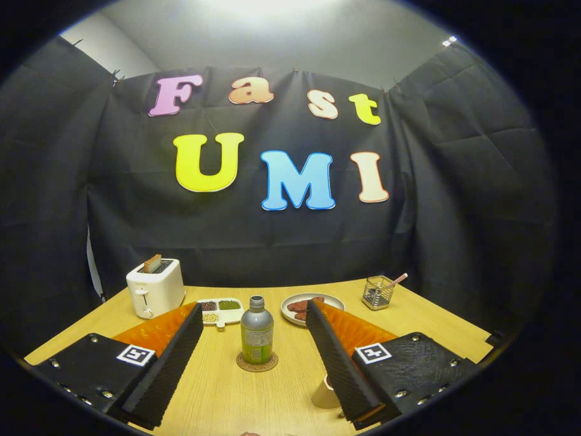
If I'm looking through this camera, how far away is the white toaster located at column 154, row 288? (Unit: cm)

approx. 41.6 cm

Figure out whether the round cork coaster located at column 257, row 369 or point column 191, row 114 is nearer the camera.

the round cork coaster located at column 257, row 369

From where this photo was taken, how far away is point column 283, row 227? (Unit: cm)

approx. 87.2 cm

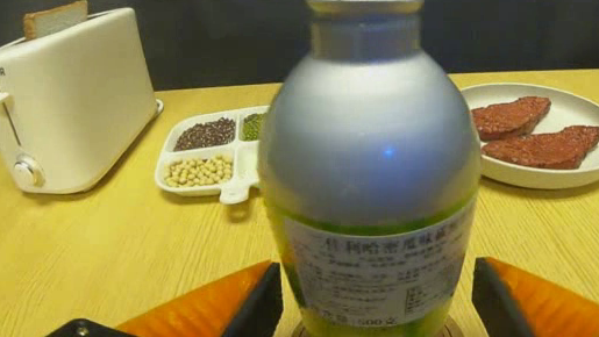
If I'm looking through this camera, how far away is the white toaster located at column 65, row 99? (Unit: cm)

approx. 28.5 cm

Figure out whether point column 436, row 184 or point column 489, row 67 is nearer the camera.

point column 436, row 184

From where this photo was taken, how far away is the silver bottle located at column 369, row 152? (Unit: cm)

approx. 7.5 cm

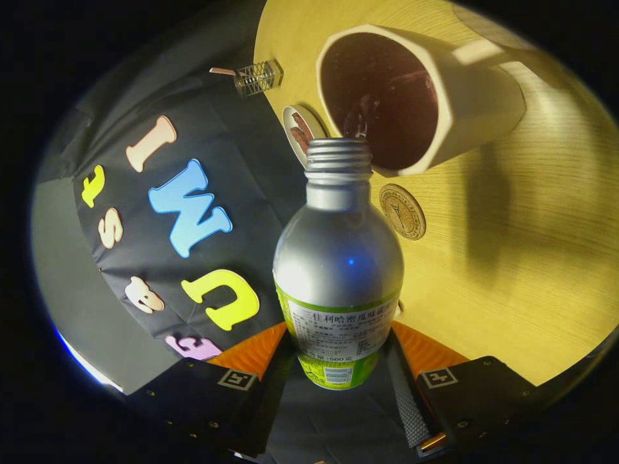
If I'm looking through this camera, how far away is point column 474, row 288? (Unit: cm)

approx. 22.1 cm

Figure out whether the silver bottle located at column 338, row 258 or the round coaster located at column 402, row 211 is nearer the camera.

the silver bottle

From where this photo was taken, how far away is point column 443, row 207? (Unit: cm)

approx. 21.3 cm

